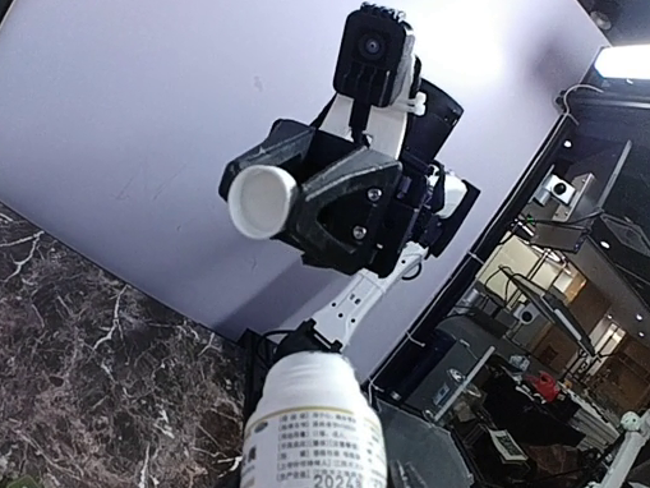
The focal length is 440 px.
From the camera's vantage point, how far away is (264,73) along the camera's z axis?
0.681m

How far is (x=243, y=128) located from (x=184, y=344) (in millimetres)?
361

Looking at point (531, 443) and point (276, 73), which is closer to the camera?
point (276, 73)

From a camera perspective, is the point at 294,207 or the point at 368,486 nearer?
the point at 368,486

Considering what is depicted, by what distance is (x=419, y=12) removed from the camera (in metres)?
0.680

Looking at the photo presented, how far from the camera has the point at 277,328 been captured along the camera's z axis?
815 mm

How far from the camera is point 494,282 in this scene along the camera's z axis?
849 millimetres

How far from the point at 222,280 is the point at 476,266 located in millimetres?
483

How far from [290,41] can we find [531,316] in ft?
2.489

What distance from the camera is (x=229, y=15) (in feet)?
2.114

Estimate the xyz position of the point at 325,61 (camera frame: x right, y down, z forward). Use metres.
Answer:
(0.001, -0.302, 0.688)

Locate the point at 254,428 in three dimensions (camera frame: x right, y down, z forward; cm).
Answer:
(-1.5, 4.1, 9.1)

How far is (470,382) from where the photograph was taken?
0.940m

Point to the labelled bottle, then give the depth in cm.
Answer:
[310, 456], 7.8 cm

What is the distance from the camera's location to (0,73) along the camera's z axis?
0.606 meters

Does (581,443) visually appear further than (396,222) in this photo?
Yes

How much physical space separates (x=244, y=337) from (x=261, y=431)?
71.9 cm

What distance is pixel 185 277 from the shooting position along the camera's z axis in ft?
2.498
